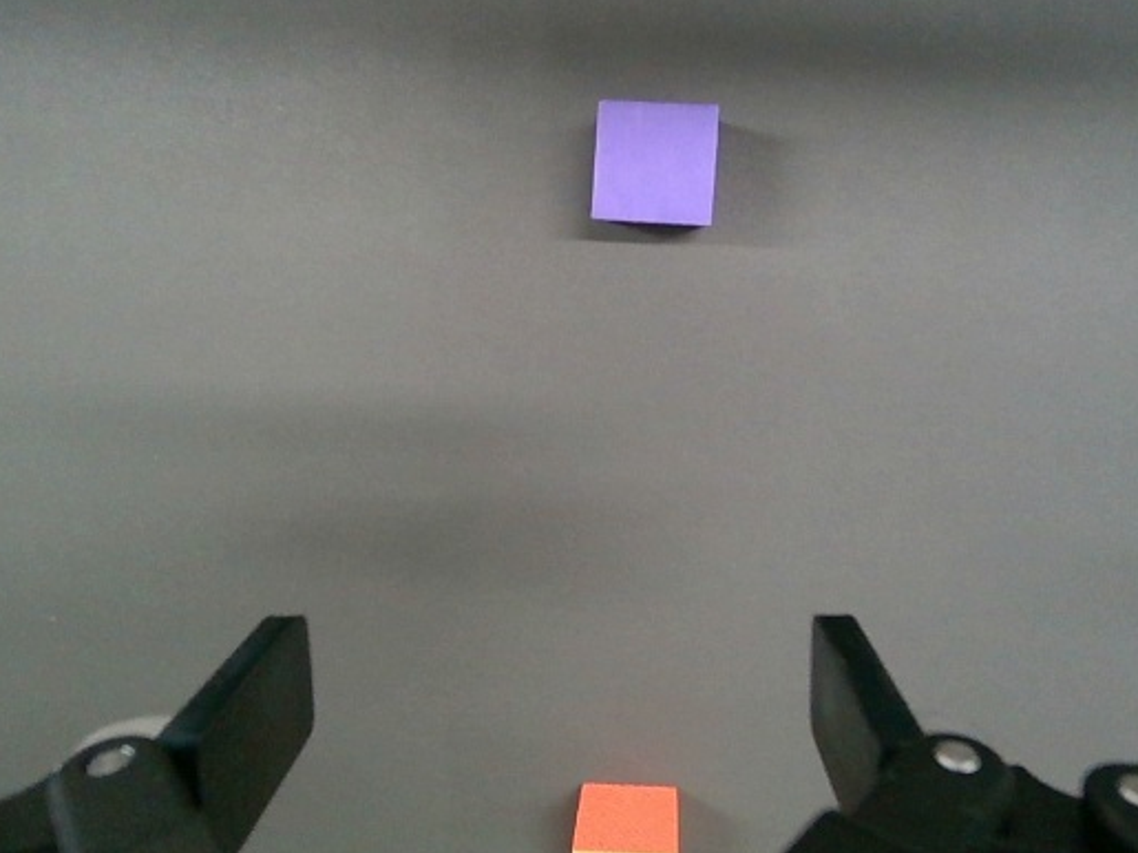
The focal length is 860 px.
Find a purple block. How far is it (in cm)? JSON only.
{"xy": [652, 162], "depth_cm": 43.5}
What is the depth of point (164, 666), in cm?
55.4
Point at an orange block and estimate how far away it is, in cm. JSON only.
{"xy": [626, 829], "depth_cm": 50.3}
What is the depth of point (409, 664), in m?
0.541
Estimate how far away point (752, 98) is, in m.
0.483
